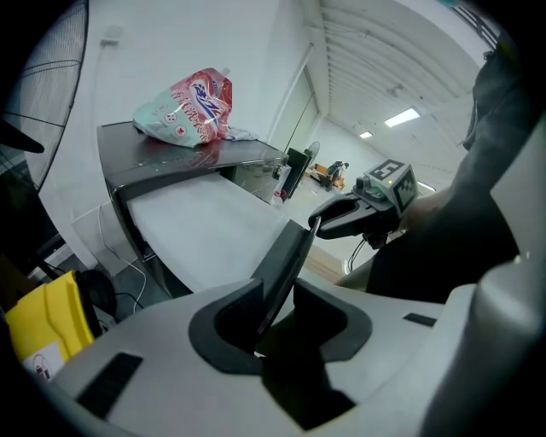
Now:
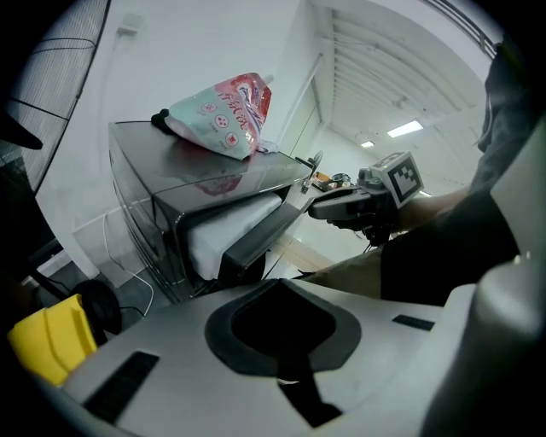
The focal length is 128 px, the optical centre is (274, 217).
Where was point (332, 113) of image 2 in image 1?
[329, 104]
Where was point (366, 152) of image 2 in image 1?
[365, 143]
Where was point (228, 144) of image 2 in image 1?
[177, 136]
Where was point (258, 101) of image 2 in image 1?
[218, 93]
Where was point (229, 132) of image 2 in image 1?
[177, 125]
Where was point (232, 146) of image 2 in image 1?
[181, 137]
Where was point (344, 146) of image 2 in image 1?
[342, 137]
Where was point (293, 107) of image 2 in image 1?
[284, 97]
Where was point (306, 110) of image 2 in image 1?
[301, 101]
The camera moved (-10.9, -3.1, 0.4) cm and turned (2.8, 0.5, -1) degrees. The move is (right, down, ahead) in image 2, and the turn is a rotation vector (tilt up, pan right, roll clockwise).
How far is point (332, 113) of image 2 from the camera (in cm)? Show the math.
Match in image 1: (329, 104)
Lens distortion: too large to triangulate
Depth ≈ 330.4 cm
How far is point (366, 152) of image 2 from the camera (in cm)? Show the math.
Match in image 1: (365, 143)
Lens distortion: too large to triangulate
Depth ≈ 385.8 cm
